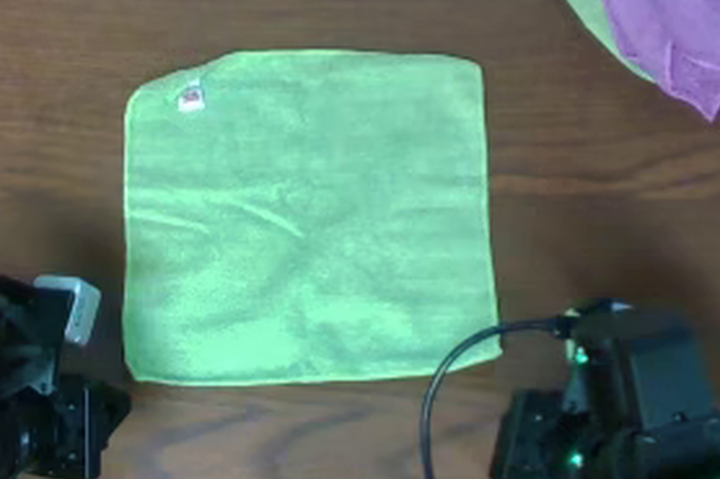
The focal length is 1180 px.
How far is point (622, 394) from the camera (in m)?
0.64
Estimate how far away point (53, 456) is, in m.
0.76
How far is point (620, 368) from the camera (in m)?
0.63
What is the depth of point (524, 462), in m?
0.74
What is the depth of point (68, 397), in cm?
75.3
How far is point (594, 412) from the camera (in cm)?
65.6
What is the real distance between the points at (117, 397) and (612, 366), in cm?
35.2
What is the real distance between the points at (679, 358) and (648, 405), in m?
0.03
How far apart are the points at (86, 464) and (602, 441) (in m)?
0.32
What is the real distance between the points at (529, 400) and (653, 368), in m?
0.13
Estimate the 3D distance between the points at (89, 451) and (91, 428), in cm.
1.5
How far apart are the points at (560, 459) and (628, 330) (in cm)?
11.8
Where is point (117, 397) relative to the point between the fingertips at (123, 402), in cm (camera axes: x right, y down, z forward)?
-0.2, -0.6, -2.0
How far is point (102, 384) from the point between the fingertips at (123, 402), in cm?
9.6
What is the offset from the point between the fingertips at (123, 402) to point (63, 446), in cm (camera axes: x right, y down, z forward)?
-2.8, 1.7, -9.7
